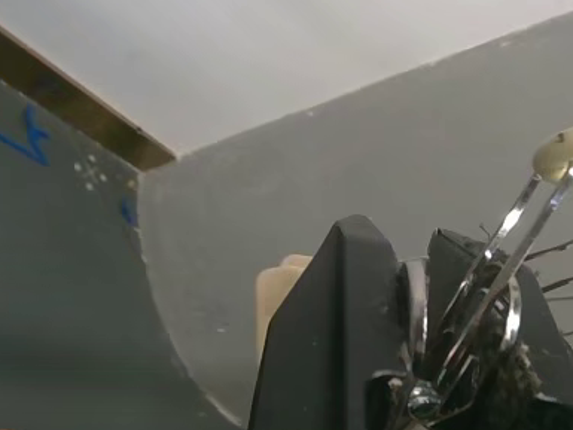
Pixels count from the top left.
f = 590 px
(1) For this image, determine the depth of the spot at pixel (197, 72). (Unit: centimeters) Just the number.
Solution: 92.1
